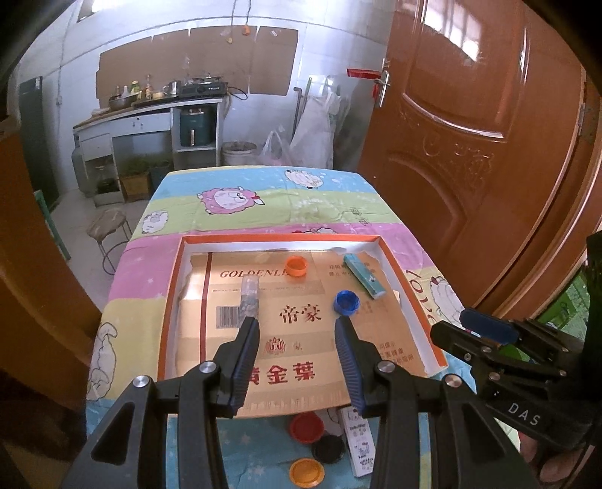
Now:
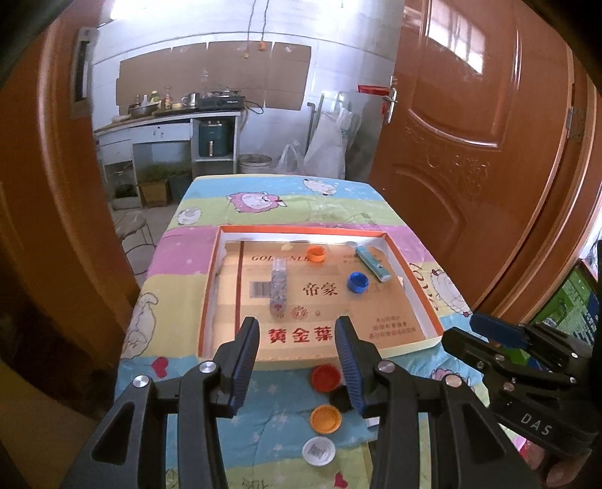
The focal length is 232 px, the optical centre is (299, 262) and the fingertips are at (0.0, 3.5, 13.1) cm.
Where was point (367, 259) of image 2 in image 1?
[358, 270]
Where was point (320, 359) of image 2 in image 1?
[300, 404]
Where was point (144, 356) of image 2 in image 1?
[108, 398]
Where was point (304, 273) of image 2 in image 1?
[282, 293]
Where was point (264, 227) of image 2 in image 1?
[234, 235]
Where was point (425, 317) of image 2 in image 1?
[424, 341]
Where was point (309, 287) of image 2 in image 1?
[287, 312]
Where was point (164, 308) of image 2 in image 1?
[124, 342]
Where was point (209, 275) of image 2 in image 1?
[167, 301]
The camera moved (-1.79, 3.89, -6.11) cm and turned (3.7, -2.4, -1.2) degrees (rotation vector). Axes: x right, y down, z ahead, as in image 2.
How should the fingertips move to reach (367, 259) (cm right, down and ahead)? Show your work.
Same point in image 1: (358, 270)
Lens distortion: small
With the camera's turn undone = (358, 270) rotated by (-3.7, 2.4, 1.2) degrees = (368, 287)
Disparity in y = 287 - 259 = 28 px
Pixels from centre = 287 - 262 = 25 px
Depth = (focal length · move down - pixels from centre · move ahead) / disparity = (232 · 3.89 - 25 · (-6.11)) / 28 = (902.48 - (-152.75)) / 28 = 1055.23 / 28 = 37.7 cm
Right of the camera ≈ 11.5 cm
Down from the camera ≈ -0.6 cm
From the fingertips = (right, down, depth) - fingertips = (11.5, -0.6, 37.7) - (0.0, 3.5, 13.1) = (11.5, -4.1, 24.6) cm
Would closing now pinch that exact spot? no
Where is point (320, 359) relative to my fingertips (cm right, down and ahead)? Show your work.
Same point in image 1: (300, 404)
Lens distortion: too large to triangulate
Depth by eye ≈ 21.7 cm
Right of the camera ≈ 2.1 cm
Down from the camera ≈ 9.7 cm
From the fingertips = (right, down, depth) - fingertips = (2.1, 9.7, 21.7) - (0.0, 3.5, 13.1) = (2.1, 6.2, 8.6) cm
Would closing now pinch that exact spot? no
